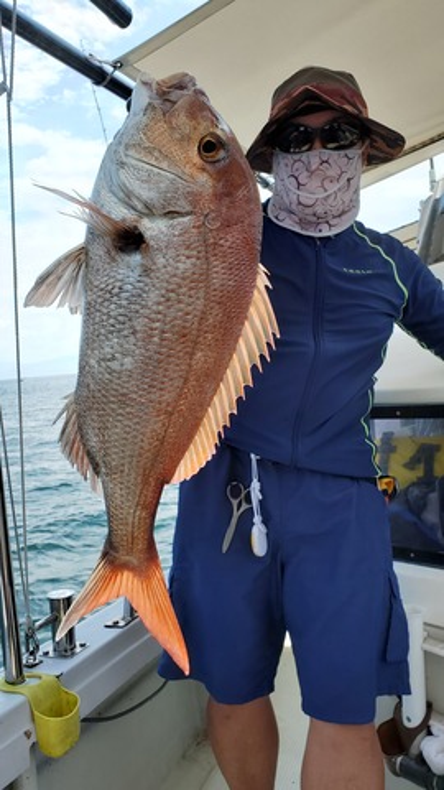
More than 0.27 metres wide: is that true of the navy blue shorts? Return a boolean.

True

how long is the sunglasses

Approx. 0.17 metres

How wide should I open the fingers to get around the bucket hat near [323, 96]?

Approx. 0.26 metres

